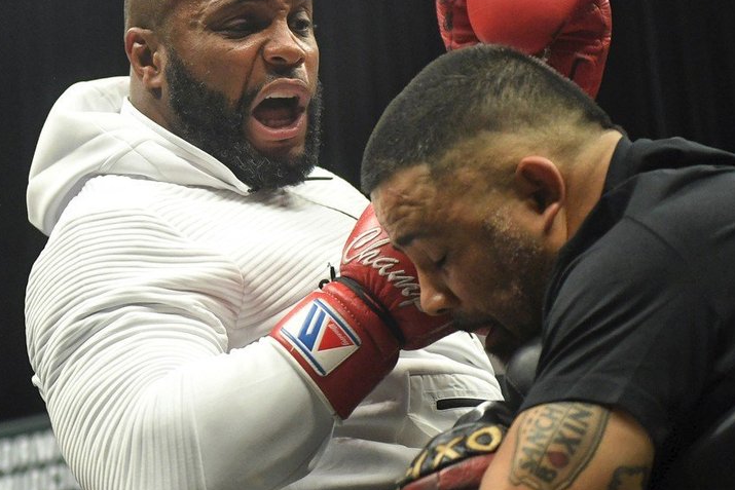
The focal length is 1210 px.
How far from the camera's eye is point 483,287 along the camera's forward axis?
1292 millimetres

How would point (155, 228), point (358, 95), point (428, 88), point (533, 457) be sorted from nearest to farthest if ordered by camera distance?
point (533, 457), point (428, 88), point (155, 228), point (358, 95)

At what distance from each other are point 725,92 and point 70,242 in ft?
9.77

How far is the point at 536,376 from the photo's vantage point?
1.16 meters

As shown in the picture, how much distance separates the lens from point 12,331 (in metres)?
4.83

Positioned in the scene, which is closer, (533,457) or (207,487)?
(533,457)

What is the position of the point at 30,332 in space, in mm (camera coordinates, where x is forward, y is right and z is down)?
(1605, -446, 116)

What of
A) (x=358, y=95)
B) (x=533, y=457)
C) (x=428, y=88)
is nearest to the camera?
(x=533, y=457)

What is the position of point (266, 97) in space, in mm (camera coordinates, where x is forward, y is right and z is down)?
(1850, -154, -226)

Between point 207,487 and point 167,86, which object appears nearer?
point 207,487

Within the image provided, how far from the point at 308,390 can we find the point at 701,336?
1.64 feet

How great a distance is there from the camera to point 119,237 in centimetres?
157

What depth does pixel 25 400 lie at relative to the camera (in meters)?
4.80

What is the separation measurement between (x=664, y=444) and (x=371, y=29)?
3.70 metres

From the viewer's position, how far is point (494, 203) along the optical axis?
1261mm

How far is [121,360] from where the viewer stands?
1435mm

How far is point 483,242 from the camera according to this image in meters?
1.27

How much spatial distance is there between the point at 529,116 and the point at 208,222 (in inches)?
21.2

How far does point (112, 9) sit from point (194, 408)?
153 inches

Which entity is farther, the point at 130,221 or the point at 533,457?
the point at 130,221

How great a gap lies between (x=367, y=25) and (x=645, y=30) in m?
1.08

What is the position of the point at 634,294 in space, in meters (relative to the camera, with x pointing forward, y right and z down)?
(1.07, 0.23, 0.04)

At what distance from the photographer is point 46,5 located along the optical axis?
515 cm
